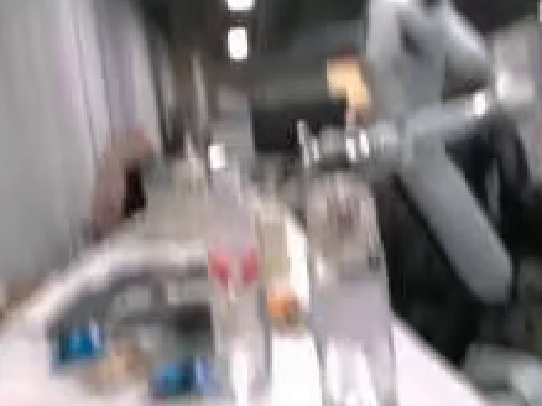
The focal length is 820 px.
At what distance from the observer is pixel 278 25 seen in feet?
13.811

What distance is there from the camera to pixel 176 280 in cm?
85.8

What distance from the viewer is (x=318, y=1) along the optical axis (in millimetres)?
4165

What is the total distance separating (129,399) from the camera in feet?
1.876
